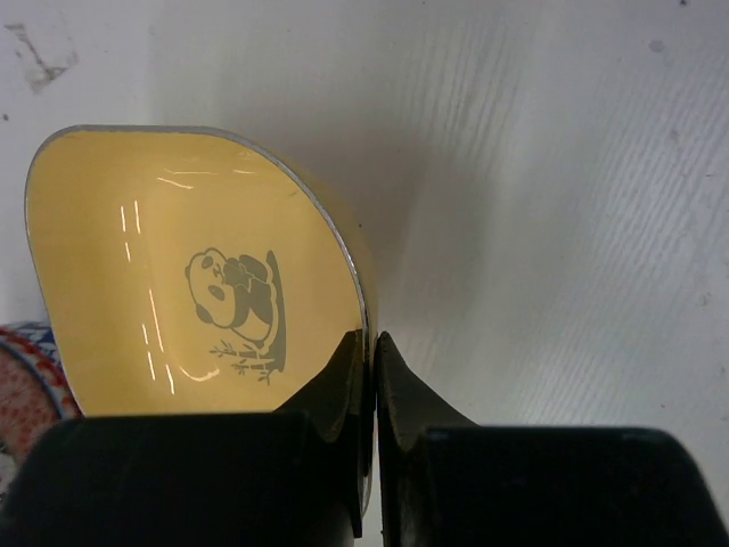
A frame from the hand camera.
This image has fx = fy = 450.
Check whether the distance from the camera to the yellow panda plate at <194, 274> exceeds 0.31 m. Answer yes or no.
no
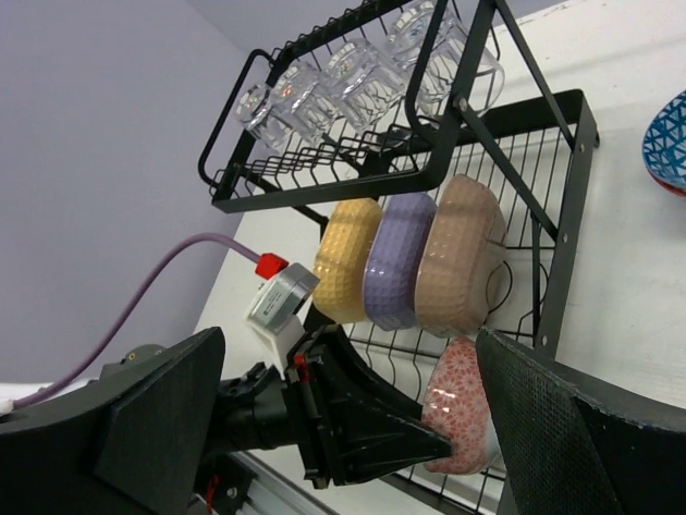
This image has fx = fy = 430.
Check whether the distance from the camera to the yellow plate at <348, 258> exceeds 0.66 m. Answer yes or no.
no
